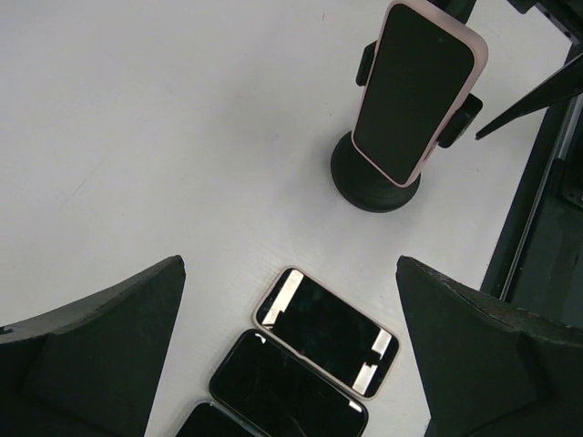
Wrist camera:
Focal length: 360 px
To blur out the phone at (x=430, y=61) for privacy, which half of the image should I blur, right or left?

right

If the camera were level and pointing due north, would the phone be toward the west or east?

east

